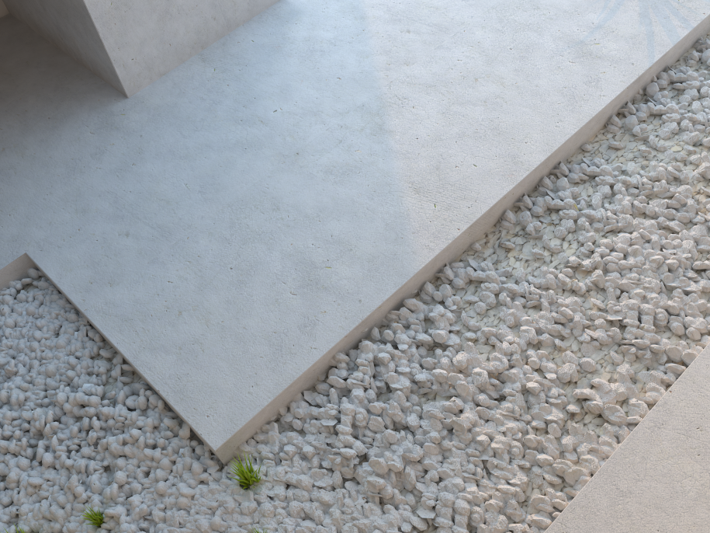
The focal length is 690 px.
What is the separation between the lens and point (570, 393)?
6.90ft

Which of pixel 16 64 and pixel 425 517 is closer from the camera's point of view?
pixel 425 517

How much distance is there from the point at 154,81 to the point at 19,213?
0.87 m

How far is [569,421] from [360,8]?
220 centimetres

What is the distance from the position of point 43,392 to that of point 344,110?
1595 millimetres

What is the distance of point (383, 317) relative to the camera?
7.61 feet

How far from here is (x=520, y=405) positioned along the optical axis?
2.06 m

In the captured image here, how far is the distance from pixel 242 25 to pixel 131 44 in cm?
59

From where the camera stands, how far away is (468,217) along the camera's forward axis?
2452mm

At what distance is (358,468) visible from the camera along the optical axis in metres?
1.99

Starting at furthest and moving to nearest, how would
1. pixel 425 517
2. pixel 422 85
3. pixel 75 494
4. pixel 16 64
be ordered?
pixel 16 64 > pixel 422 85 > pixel 75 494 > pixel 425 517

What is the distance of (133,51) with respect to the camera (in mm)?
3033

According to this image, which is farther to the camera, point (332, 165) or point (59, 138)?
point (59, 138)

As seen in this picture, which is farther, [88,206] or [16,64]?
[16,64]

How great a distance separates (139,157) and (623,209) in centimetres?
190

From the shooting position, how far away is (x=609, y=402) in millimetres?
2060

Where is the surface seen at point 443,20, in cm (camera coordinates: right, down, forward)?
(39, -109, 321)

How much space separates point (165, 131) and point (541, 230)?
5.22ft

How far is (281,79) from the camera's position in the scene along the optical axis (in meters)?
3.08

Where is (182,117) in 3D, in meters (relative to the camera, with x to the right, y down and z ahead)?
(-0.74, -0.63, 2.99)

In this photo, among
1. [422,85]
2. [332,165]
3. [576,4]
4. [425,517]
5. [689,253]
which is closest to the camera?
[425,517]

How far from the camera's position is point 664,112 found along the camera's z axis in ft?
9.18

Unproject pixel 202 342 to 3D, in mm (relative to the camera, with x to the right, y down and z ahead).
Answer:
(-503, 249, 2242)
